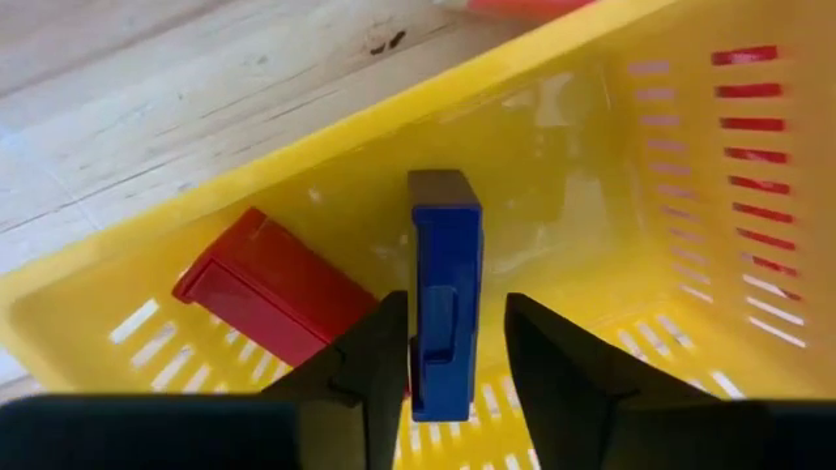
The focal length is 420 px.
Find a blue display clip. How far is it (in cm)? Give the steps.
Pixel: (446, 203)
Endpoints: (417, 296), (479, 295)
Apparent size = sqrt((479 - 417)^2 + (296 - 295)^2) = 62 px
True size ≈ 1.4 cm
Depth = focal length * true size / apparent size = 420 * 1.4 / 62 = 9.5 cm
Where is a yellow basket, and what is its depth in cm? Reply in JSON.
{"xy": [636, 136], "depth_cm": 12.0}
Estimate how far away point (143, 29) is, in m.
0.11
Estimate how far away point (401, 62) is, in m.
0.12
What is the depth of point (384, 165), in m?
0.12
